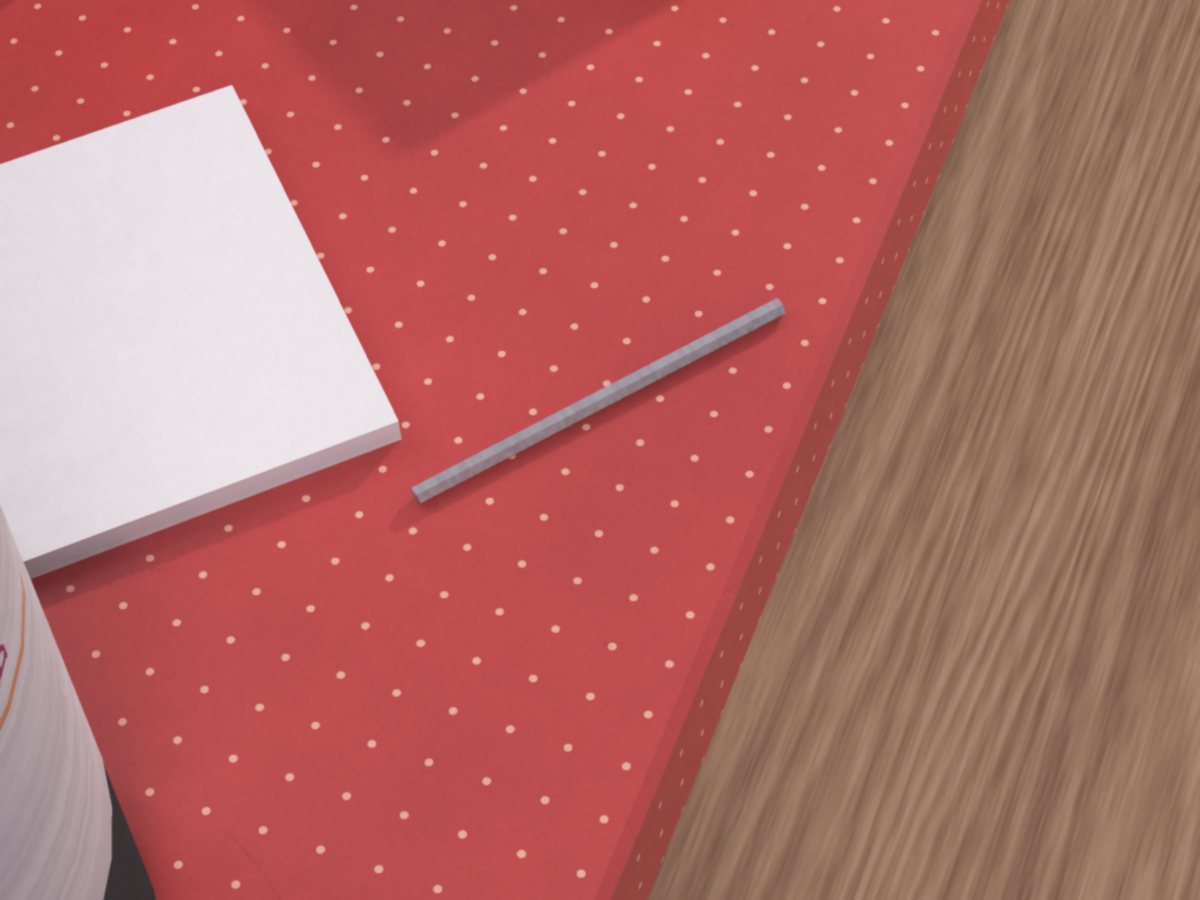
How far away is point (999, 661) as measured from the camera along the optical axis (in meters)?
1.256

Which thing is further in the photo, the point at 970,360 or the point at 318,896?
the point at 970,360

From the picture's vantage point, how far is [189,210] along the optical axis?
0.461 m

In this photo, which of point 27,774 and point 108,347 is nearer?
point 27,774

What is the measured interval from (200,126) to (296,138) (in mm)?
17

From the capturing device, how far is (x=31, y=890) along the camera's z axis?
0.320m

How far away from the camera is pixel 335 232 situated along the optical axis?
18.24 inches

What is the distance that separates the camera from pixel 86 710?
40.9 cm

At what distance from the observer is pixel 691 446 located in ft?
1.423

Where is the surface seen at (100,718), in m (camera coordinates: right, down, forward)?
(-0.077, 0.042, 0.408)

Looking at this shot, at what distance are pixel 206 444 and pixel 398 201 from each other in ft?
0.206

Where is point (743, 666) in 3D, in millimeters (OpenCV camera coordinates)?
(69, 103, 1260)

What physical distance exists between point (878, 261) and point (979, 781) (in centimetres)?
79.0

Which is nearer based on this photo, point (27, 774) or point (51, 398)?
point (27, 774)

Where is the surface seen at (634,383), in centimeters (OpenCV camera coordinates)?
(0.6, -1.1, 43.8)

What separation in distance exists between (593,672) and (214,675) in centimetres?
5.9

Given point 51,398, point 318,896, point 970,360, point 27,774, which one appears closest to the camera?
point 27,774

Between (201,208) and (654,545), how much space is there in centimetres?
10.4

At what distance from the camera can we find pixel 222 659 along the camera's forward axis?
414 millimetres

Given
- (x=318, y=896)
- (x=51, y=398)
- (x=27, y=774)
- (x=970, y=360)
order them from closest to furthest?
(x=27, y=774) < (x=318, y=896) < (x=51, y=398) < (x=970, y=360)

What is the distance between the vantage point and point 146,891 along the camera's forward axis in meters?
0.377

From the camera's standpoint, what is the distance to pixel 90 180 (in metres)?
0.466
